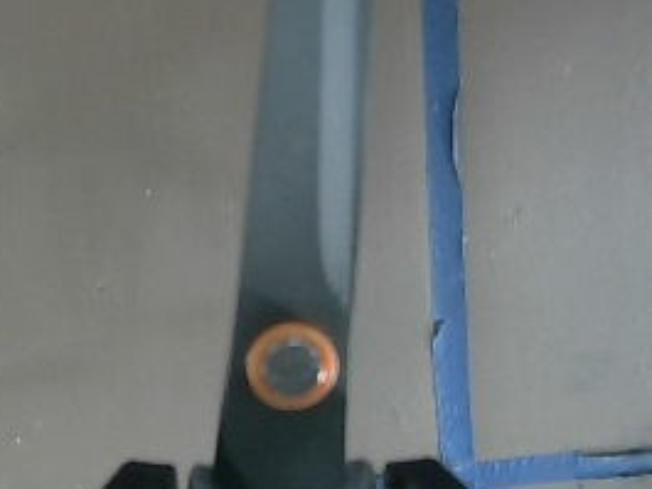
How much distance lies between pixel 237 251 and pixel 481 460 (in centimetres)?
9.9

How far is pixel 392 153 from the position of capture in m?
0.321

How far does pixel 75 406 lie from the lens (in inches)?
13.01

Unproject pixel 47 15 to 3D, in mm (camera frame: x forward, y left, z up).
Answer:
(297, 73, 60)

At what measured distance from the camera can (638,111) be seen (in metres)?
0.327

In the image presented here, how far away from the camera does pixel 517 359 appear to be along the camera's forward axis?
344 millimetres

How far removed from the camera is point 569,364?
0.347 m

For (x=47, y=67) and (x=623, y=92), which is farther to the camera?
(x=623, y=92)

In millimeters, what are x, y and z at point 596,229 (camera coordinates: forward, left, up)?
(335, -76, 4)

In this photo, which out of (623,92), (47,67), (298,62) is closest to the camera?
(298,62)

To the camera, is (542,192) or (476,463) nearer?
(542,192)

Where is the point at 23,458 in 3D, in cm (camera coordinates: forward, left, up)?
(33.3, 8.9, -6.3)

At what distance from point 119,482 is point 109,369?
0.196m

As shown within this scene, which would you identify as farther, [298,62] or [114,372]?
[114,372]

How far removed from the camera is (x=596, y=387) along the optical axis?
1.150ft

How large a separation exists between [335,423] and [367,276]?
0.630 feet

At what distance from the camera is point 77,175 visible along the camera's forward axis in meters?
0.310

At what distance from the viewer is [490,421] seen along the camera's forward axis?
1.146ft

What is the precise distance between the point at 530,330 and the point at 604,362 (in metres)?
0.025

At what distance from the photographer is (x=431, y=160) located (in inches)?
12.71

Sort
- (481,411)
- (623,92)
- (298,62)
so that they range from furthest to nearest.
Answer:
1. (481,411)
2. (623,92)
3. (298,62)

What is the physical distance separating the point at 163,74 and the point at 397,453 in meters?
0.133

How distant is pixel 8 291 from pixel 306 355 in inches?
7.89
